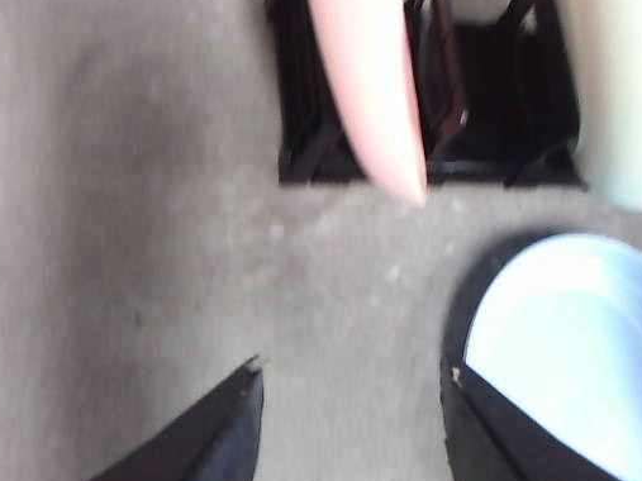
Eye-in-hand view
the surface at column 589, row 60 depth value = 27.0cm
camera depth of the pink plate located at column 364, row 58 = 22.1cm
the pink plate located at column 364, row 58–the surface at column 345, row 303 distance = 15.1cm
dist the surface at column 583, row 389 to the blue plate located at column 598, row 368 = 1.9cm
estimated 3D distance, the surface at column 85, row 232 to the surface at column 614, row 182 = 27.3cm
